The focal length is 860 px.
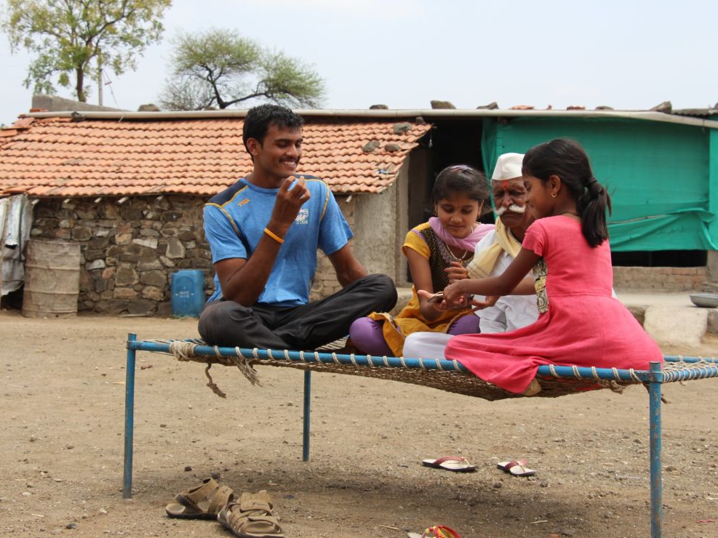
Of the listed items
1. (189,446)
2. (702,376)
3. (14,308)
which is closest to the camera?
(702,376)

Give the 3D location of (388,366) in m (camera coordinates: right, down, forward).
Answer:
(0.11, 0.36, 3.16)

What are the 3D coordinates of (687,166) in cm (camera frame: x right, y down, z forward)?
(492, -153, 1284)

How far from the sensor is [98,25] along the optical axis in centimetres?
2991

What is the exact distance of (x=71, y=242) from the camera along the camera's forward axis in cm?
1267

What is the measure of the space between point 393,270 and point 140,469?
28.1 feet

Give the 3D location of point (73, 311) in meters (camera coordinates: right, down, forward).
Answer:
(-4.16, 0.62, 12.42)

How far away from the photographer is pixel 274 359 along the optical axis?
134 inches

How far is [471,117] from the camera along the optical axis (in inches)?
508

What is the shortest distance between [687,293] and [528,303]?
10191 mm

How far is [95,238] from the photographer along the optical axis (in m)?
12.7

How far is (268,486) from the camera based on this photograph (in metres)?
3.97

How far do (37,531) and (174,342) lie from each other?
0.93 metres

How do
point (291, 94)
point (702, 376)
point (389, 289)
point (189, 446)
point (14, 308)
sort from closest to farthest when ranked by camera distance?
point (702, 376) → point (389, 289) → point (189, 446) → point (14, 308) → point (291, 94)

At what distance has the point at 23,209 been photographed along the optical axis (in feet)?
40.9

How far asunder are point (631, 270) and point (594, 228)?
1060 cm

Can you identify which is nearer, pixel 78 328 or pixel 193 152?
pixel 78 328

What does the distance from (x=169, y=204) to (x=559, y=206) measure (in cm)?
1004

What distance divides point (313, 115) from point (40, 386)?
8.04m

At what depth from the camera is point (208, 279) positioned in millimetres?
12615

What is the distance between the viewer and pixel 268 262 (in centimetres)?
366

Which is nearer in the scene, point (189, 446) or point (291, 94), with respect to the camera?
point (189, 446)

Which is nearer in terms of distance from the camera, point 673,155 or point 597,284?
point 597,284
